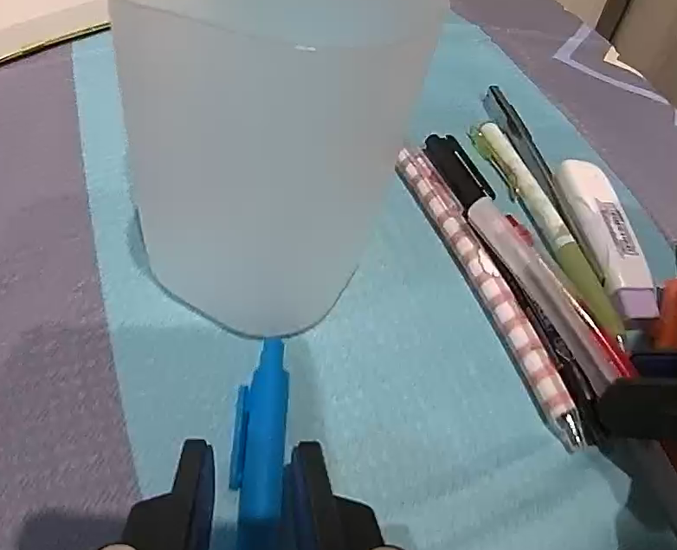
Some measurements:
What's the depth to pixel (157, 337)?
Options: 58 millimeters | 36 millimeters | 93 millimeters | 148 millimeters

148 millimeters

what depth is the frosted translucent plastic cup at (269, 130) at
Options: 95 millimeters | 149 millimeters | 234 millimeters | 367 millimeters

95 millimeters

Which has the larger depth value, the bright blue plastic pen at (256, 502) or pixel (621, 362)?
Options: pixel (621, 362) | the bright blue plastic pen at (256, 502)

pixel (621, 362)

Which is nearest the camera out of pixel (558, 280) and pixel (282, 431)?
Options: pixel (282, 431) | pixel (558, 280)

pixel (282, 431)

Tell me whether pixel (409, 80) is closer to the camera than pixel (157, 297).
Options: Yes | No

Yes

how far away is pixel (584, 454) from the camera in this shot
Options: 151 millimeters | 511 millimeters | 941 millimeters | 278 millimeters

151 millimeters

